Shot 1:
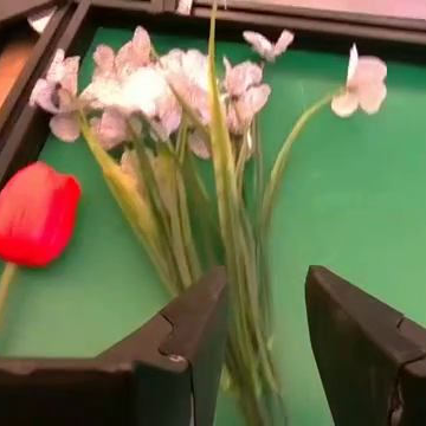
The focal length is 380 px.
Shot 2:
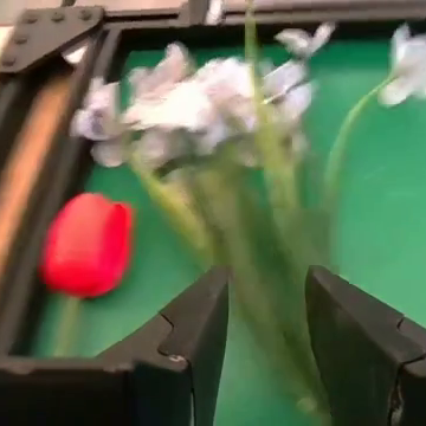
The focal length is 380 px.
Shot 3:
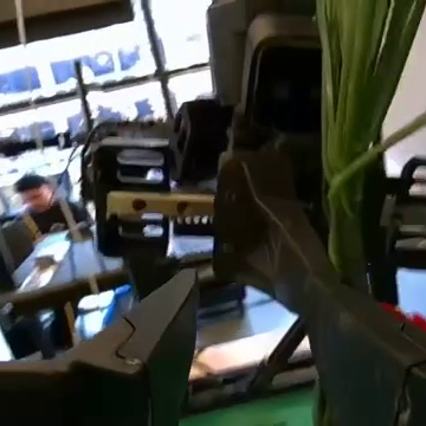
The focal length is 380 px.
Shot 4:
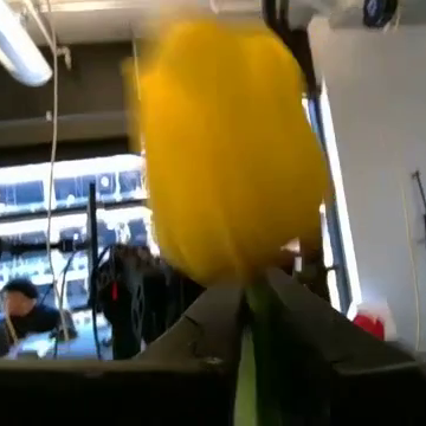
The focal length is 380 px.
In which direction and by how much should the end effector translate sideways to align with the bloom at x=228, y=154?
Left 8 mm.
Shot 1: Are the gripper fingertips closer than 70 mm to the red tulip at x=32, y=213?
No.
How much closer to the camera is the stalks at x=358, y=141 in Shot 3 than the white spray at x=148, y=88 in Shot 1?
95 mm.
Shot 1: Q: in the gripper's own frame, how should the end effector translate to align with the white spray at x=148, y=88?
Left 50 mm / up 50 mm.
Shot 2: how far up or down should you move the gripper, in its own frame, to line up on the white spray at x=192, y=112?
Up 38 mm.
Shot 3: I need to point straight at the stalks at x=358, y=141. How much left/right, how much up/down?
Right 30 mm / up 38 mm.
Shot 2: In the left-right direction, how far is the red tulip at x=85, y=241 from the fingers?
Left 70 mm.
